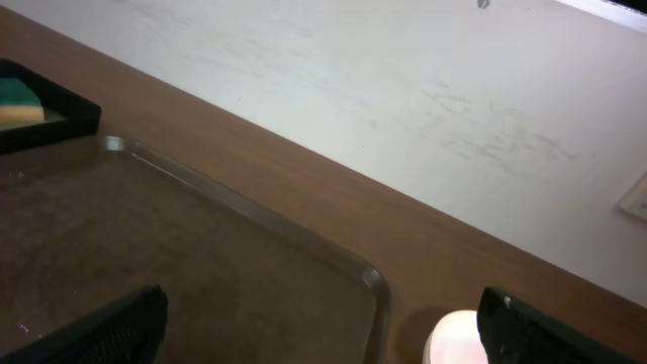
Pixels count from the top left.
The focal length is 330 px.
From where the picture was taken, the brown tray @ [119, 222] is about 13 inches away.
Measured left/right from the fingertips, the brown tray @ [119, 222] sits 8 inches left.
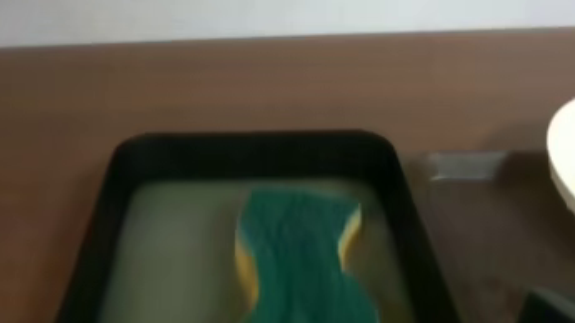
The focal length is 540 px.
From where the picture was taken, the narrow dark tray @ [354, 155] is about 15 inches away.
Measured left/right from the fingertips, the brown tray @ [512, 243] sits 6 inches right.
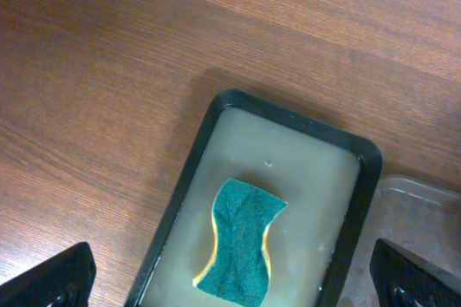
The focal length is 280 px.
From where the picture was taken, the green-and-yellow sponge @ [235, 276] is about 11 inches away.
